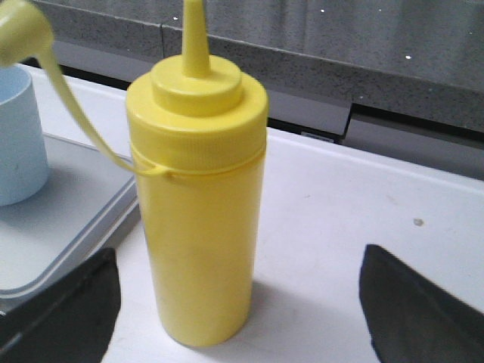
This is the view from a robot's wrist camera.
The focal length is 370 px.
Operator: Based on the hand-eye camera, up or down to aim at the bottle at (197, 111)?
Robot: up
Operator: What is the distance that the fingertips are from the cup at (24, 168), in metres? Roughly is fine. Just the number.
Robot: 0.21
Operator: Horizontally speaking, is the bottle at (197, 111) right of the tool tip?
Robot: No
